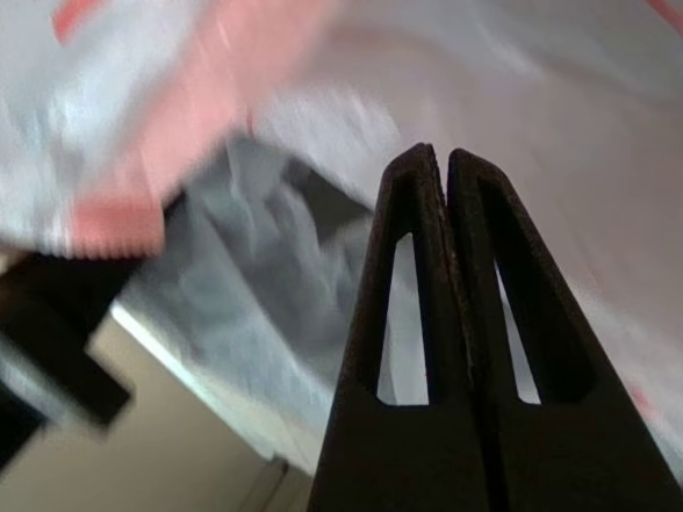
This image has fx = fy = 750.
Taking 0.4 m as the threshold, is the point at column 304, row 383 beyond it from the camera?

no

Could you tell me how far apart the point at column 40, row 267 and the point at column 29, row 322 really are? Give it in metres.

0.029 m

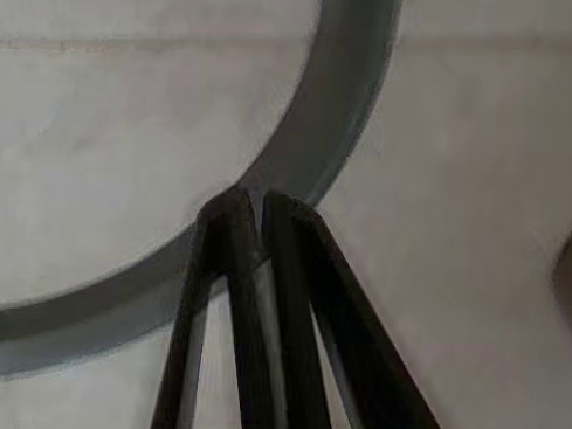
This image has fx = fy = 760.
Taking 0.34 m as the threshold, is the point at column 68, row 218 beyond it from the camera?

no

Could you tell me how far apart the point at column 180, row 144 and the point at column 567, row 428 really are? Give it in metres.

0.302 m

